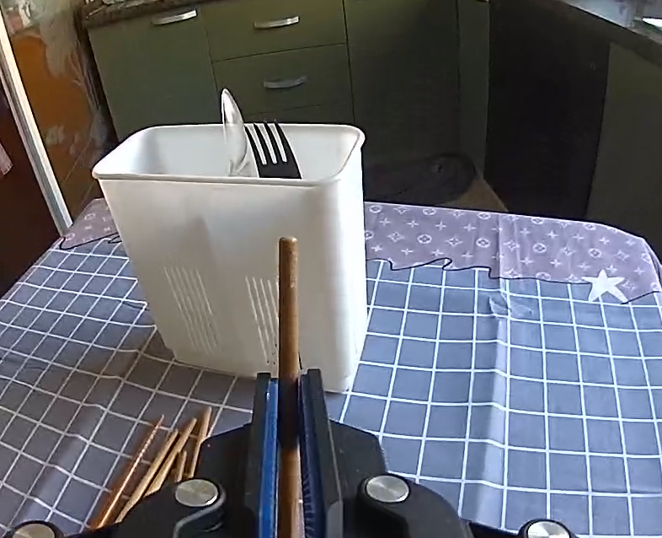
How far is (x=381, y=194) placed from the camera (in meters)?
1.86

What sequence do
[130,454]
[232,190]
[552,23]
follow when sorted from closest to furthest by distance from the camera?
[232,190] < [130,454] < [552,23]

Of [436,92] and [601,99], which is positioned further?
[436,92]

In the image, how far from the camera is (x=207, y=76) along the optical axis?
166.2 centimetres

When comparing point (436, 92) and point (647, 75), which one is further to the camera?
point (436, 92)

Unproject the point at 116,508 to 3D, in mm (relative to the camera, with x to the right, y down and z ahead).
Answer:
(-123, 142, 263)

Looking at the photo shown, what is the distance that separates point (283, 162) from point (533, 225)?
0.27 meters

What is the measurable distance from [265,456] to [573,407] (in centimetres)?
27.4

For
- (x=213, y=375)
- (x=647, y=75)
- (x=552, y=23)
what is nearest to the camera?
(x=213, y=375)

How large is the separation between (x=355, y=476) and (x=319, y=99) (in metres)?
1.81

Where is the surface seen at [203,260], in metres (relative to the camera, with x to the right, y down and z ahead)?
(-0.069, -0.004, 0.277)

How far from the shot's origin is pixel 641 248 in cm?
41.3

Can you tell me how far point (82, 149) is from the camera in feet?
4.84

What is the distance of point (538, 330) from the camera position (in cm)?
35.4

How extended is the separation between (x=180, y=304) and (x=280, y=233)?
0.327 ft

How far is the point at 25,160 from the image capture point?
117.4cm

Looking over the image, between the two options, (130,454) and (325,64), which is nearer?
(130,454)

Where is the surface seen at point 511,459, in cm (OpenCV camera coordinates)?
(10.8, 11.0, 27.8)

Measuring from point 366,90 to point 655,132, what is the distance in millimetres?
1168

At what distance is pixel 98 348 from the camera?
0.37m

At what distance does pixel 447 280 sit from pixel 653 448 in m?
0.20

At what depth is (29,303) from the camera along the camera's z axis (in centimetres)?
42.6

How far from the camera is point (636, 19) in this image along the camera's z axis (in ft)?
2.73
